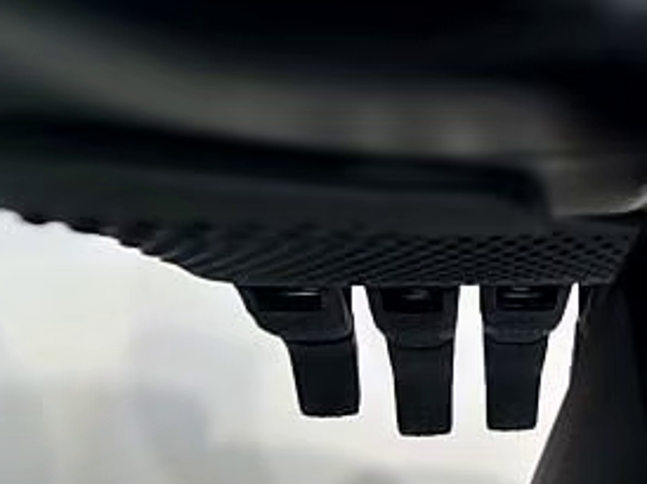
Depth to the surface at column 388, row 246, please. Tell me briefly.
I'd estimate 8.1 centimeters.

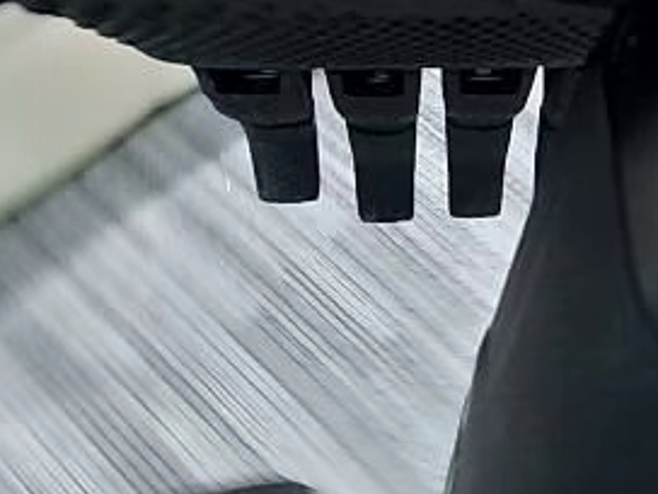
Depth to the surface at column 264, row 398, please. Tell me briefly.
I'd estimate 66.5 centimeters.

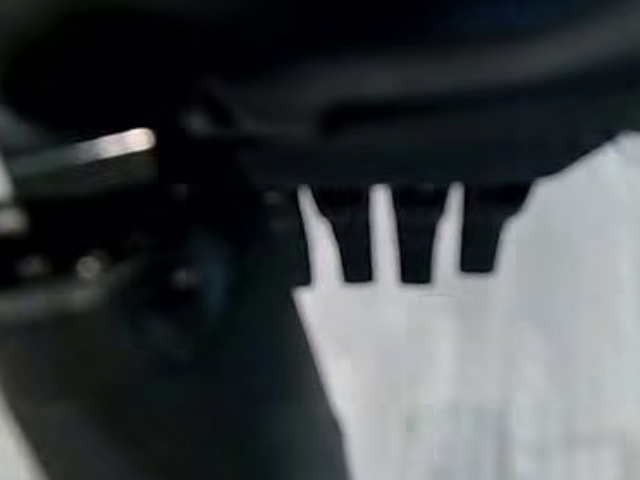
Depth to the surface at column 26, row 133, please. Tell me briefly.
I'd estimate 5.7 centimeters.

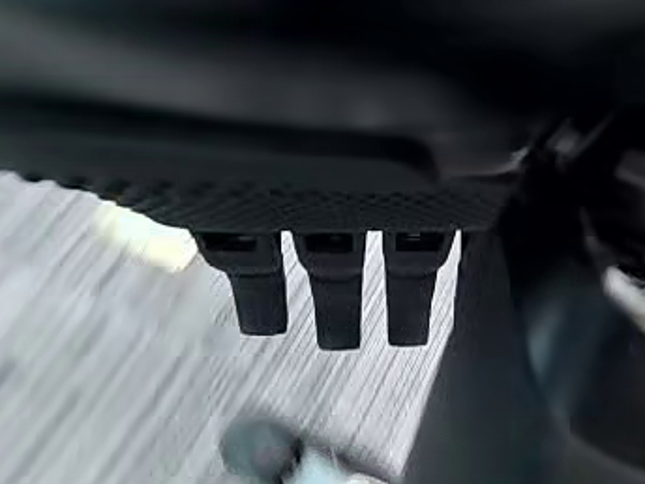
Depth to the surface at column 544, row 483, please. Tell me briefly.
I'd estimate 5.8 centimeters.

